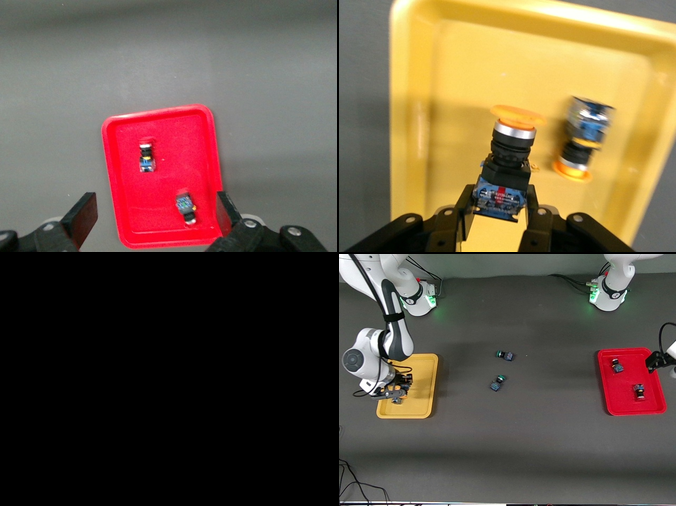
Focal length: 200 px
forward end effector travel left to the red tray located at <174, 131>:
336 mm
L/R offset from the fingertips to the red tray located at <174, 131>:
19 mm right
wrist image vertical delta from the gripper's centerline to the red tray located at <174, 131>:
25 mm up
